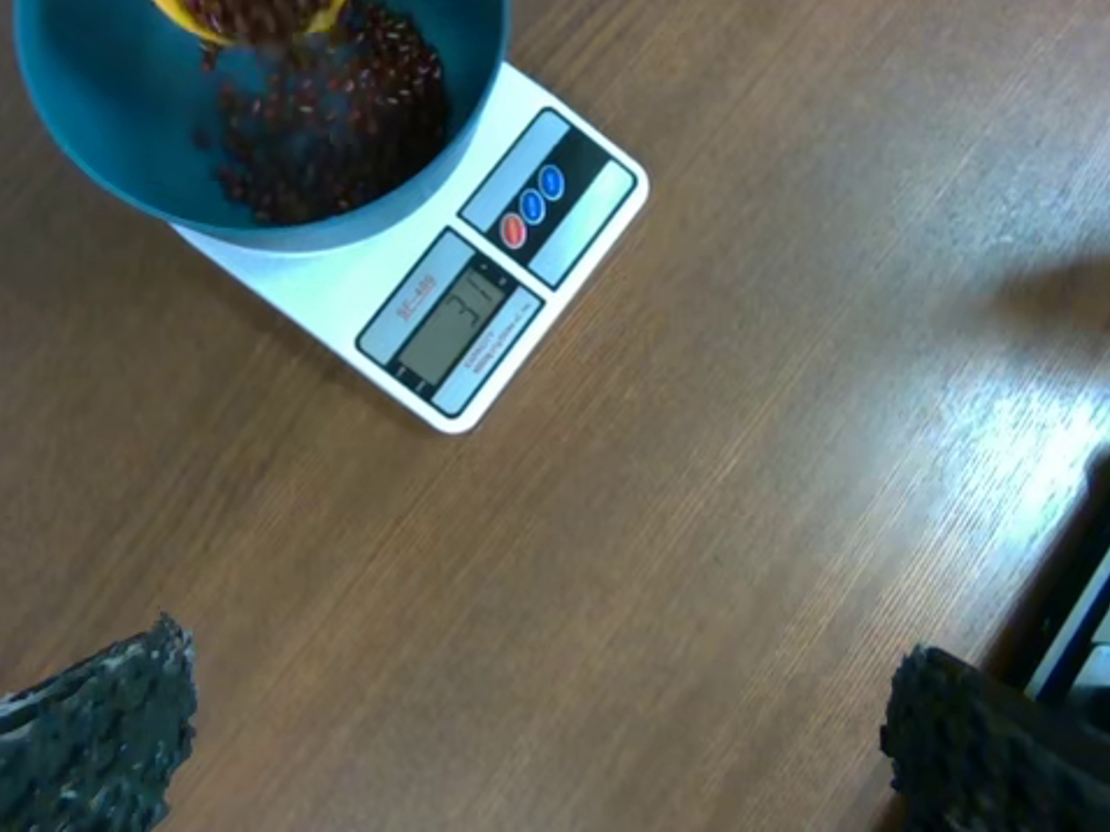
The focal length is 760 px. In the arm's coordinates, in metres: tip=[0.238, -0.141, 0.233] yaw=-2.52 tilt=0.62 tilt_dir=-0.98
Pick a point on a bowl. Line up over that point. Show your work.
Bowl: at (121, 89)
Spot straight below the gripper: (539, 581)
Offset right in the picture ≈ -0.166 m
Offset up in the picture ≈ 0.190 m
Picture right, in the arm's axes = (cos(yaw), sin(yaw)) = (cos(-2.52), sin(-2.52)) = (-0.813, -0.582)
Picture up, in the arm's axes = (-sin(yaw), cos(yaw)) = (0.582, -0.813)
Move = offset right × picture right + offset up × picture up = -0.166 × (-0.813, -0.582) + 0.190 × (0.582, -0.813) = (0.246, -0.058) m
Goal = tip + move = (0.238, -0.141) + (0.246, -0.058) = (0.484, -0.199) m
Length of the move = √(0.246² + (-0.058)²) = 0.253 m
Lined up already (within 0.02 m)? 0.253 ≥ 0.02, so no
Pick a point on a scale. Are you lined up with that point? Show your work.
Scale: at (430, 300)
Spot straight below the gripper: (539, 581)
Offset right in the picture ≈ -0.049 m
Offset up in the picture ≈ 0.121 m
Picture right, in the arm's axes = (cos(yaw), sin(yaw)) = (cos(-2.52), sin(-2.52)) = (-0.813, -0.582)
Picture up, in the arm's axes = (-sin(yaw), cos(yaw)) = (0.582, -0.813)
Move = offset right × picture right + offset up × picture up = -0.049 × (-0.813, -0.582) + 0.121 × (0.582, -0.813) = (0.110, -0.070) m
Goal = tip + move = (0.238, -0.141) + (0.110, -0.070) = (0.348, -0.211) m
Length of the move = √(0.110² + (-0.070)²) = 0.130 m
Lined up (within 0.02 m)? 0.130 ≥ 0.02, so no
